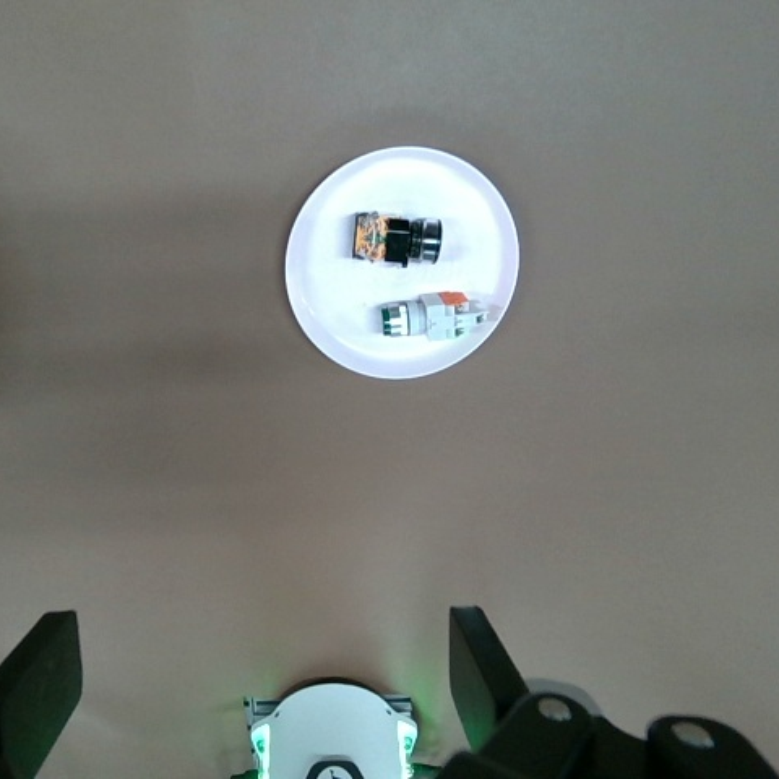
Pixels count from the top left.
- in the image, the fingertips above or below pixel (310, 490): Below.
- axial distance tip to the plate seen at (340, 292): 36.2 cm.
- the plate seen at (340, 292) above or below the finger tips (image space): Above.
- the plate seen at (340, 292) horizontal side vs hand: Right.
